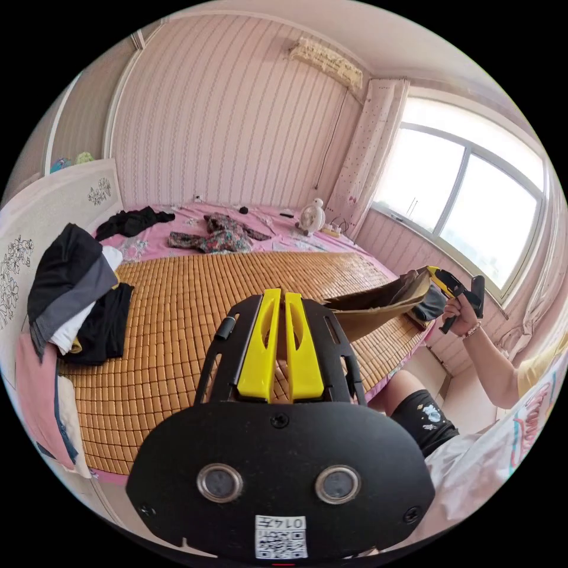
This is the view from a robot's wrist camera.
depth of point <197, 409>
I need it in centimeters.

Roughly 4.6 centimeters from the viewpoint.

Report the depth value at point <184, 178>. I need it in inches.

The camera is 46.6 inches from point <184, 178>.

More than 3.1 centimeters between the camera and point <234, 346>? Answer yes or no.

yes

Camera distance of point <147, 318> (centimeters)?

Its depth is about 41.1 centimeters.

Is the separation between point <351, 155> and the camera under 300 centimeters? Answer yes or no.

yes

